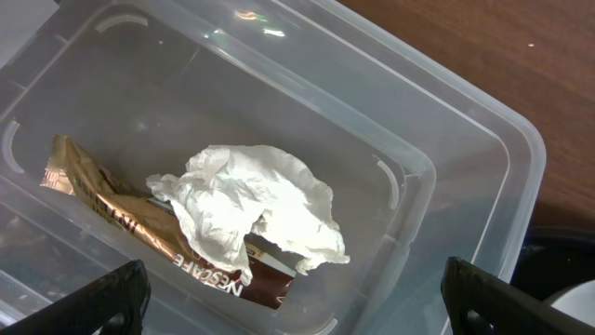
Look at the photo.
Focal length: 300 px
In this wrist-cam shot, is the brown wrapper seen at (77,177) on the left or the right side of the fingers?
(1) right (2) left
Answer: (2)
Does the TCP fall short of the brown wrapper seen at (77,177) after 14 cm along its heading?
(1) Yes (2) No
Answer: (2)
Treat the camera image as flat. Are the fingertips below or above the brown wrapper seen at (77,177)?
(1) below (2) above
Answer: (1)
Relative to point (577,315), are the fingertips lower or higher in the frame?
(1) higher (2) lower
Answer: (1)
